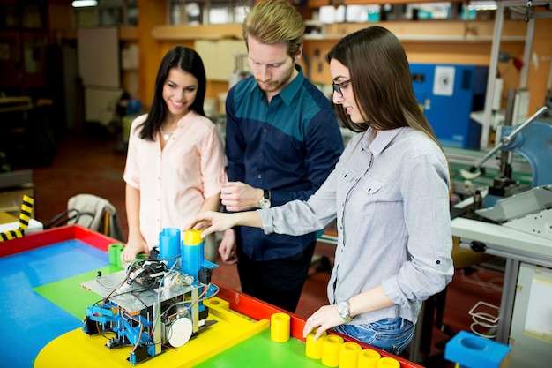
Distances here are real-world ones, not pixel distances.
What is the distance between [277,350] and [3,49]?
8860 millimetres

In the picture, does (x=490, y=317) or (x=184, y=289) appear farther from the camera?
(x=490, y=317)

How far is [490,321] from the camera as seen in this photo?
2.94m

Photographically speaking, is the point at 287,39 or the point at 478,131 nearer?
the point at 287,39

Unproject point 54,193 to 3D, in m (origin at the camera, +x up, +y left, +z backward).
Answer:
(-0.11, 2.49, -5.60)

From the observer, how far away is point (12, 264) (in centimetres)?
183

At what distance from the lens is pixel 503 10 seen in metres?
3.32

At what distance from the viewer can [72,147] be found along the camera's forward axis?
8.23 meters

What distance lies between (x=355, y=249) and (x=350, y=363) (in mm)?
261

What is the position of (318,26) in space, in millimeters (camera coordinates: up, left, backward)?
(1748, -474, -5531)

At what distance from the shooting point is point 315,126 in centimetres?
162

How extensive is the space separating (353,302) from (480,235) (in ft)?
3.94

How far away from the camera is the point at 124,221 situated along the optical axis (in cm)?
481

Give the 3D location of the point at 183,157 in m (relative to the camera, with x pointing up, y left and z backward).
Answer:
(0.09, 0.33, -1.79)

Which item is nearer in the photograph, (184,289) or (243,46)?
(184,289)

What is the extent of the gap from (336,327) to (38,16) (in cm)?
946

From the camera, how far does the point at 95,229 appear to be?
2.62 m

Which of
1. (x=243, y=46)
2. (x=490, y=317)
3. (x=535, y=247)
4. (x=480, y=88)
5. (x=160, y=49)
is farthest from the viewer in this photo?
(x=160, y=49)

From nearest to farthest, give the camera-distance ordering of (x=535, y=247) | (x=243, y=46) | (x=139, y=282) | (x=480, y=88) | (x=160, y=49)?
(x=139, y=282) → (x=535, y=247) → (x=480, y=88) → (x=243, y=46) → (x=160, y=49)

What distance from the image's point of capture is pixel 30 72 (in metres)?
8.84

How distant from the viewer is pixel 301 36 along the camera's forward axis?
1.56 metres

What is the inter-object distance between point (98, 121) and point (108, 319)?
28.3 feet

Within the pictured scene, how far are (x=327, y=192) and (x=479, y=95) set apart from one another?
355cm
